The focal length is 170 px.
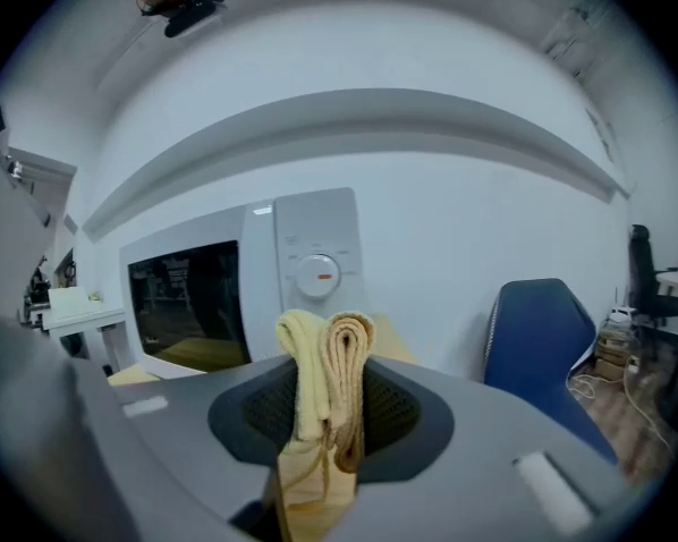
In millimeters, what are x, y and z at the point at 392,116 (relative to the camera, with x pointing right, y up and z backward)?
(213, 603, -520)

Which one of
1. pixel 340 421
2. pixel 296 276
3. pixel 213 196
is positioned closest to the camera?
pixel 340 421

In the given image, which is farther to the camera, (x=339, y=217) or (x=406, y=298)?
(x=406, y=298)

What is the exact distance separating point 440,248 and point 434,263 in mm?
57

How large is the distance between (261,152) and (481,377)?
1339mm

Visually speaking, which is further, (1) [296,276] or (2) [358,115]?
(2) [358,115]

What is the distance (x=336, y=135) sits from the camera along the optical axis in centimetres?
56.3

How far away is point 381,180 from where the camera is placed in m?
0.560

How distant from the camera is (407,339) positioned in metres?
0.573

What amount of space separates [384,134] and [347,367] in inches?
30.05

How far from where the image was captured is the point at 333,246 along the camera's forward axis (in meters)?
0.155

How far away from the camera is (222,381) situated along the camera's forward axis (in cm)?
6.0

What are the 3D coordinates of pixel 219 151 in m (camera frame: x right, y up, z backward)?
(-0.542, 0.549, -0.589)

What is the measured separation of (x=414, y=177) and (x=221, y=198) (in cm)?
76.5

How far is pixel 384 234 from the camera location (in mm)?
566

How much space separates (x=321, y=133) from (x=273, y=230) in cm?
65.1

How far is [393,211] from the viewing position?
561 mm

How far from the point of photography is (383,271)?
1.872 ft

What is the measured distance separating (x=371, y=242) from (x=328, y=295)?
0.455 metres

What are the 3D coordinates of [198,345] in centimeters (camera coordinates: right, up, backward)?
(-18.6, -9.9, -17.9)

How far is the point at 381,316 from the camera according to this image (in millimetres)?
579

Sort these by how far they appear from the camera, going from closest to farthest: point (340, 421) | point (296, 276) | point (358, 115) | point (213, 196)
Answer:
point (340, 421)
point (296, 276)
point (358, 115)
point (213, 196)

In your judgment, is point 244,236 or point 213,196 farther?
point 213,196
